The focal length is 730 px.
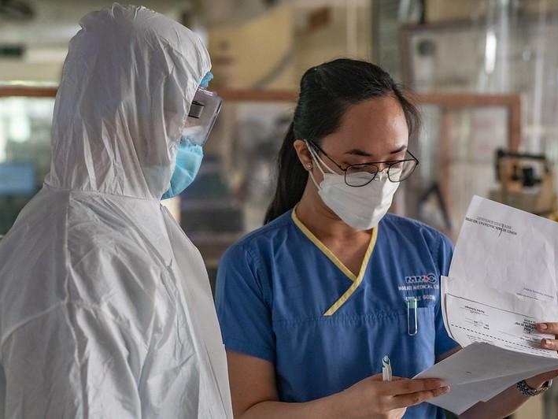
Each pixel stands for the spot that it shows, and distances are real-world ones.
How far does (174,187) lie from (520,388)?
714 millimetres

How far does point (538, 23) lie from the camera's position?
271cm

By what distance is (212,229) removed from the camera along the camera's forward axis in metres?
2.59

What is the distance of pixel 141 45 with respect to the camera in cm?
100

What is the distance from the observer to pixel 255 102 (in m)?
2.37

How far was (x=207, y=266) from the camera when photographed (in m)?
2.28

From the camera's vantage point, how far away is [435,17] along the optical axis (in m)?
3.39

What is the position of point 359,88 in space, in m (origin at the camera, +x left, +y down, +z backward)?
(-0.14, -0.22, -1.32)

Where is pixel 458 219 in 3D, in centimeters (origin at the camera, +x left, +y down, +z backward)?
(-67, 4, -274)

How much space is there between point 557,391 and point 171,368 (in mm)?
2052

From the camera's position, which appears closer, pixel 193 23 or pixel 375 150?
pixel 375 150

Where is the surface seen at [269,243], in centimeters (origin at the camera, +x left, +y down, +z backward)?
(2, 6, -133)

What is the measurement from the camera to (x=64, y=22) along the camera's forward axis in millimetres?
4646

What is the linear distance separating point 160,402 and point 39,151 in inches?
140

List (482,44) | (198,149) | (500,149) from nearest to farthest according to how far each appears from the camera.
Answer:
(198,149) → (500,149) → (482,44)

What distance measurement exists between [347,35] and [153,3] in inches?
66.8

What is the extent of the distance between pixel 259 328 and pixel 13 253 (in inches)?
18.8

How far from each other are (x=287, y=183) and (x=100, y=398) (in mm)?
722

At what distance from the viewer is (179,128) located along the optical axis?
41.2 inches

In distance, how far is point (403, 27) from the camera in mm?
3053

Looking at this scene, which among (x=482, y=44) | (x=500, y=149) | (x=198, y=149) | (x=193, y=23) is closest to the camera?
(x=198, y=149)

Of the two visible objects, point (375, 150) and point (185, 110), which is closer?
point (185, 110)

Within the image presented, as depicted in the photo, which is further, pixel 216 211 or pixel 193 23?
pixel 193 23
